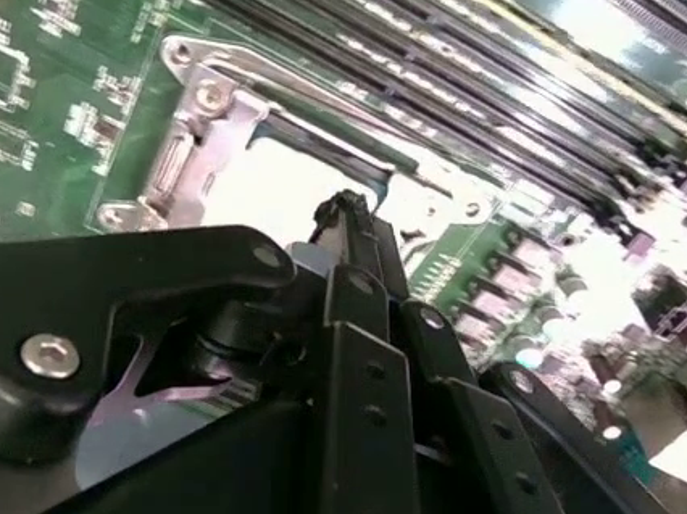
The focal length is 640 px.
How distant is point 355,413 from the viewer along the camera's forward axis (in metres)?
0.082

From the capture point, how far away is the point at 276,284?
10.9cm

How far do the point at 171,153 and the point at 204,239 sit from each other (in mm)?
80

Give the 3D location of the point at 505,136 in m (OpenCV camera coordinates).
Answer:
(0.045, -0.034, 0.182)

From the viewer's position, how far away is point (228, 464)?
0.075 meters

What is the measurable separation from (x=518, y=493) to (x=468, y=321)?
0.418 ft

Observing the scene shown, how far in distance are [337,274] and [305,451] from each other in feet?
0.156

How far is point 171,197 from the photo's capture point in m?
0.187

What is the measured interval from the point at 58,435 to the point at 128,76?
130mm

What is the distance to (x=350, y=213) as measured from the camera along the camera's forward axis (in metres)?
0.157

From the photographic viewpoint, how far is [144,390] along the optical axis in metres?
0.101

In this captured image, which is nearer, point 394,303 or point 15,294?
point 15,294

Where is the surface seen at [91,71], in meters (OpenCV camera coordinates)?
(-0.070, -0.051, 0.175)

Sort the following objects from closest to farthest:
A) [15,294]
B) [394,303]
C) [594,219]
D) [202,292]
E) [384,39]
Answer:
[15,294] → [202,292] → [394,303] → [384,39] → [594,219]

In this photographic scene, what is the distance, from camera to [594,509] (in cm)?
10.2

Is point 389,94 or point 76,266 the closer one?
point 76,266

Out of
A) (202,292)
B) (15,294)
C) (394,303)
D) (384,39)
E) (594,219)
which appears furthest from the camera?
(594,219)

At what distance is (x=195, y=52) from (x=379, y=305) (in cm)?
9.4

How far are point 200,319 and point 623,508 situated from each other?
0.074 m

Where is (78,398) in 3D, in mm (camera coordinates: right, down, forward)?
(-30, 16, 69)

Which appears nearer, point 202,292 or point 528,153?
point 202,292

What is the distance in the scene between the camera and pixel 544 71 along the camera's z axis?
0.567 ft

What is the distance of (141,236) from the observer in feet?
0.333
